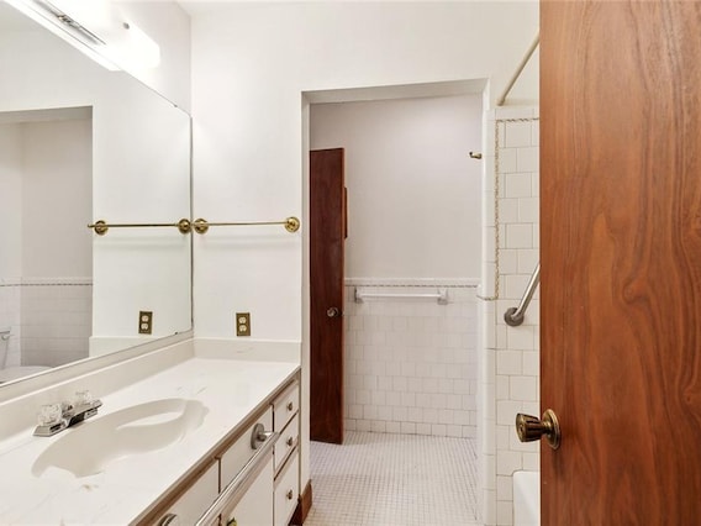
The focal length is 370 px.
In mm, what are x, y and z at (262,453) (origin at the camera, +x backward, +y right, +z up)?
(-1210, -286, -618)

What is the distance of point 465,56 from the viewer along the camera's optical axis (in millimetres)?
1693

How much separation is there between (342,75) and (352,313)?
5.40 ft

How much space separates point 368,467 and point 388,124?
93.2 inches

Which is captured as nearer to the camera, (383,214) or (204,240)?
(204,240)

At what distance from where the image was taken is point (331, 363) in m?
2.62

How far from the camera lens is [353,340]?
9.21 feet

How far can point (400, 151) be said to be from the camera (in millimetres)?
2780

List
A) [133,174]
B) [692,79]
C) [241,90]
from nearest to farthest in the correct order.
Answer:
[692,79]
[133,174]
[241,90]

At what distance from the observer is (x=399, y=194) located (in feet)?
9.12

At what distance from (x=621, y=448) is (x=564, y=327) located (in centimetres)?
21

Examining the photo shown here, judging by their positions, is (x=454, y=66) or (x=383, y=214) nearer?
(x=454, y=66)

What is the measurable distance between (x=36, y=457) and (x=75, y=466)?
0.44ft

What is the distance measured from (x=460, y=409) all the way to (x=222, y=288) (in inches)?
74.1

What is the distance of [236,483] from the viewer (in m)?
1.04

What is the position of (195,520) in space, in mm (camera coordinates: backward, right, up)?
(-897, -371, -617)

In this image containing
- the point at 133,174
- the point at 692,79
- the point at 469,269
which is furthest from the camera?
the point at 469,269

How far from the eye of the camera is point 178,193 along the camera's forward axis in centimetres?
184

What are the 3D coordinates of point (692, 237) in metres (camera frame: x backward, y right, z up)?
(-0.37, 0.35, 0.03)

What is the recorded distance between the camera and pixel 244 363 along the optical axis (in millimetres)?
1790

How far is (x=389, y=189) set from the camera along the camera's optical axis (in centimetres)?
279

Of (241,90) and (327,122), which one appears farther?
(327,122)

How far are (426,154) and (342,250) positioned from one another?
96cm
